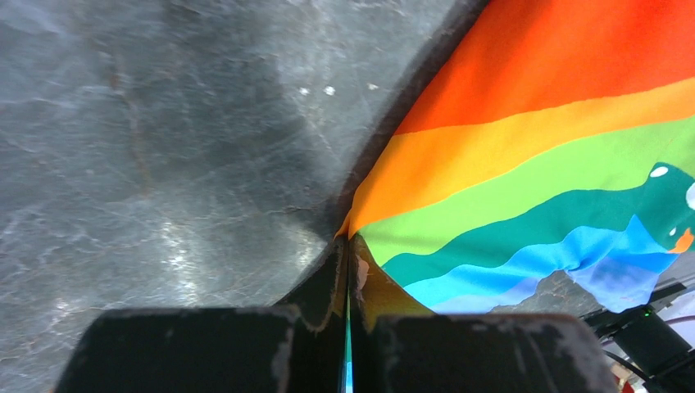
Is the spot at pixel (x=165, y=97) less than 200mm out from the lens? yes
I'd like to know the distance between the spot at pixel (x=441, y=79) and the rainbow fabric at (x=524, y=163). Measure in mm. ~62mm
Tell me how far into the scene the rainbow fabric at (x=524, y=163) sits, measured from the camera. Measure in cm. It's roughly 14.9cm from the lens.
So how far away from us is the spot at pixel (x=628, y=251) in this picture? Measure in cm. I'd say 23.6cm.
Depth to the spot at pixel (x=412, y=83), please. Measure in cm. Its depth is about 11.2cm.
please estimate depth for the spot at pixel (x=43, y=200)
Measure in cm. The camera is 9.4cm from the spot at pixel (x=43, y=200).
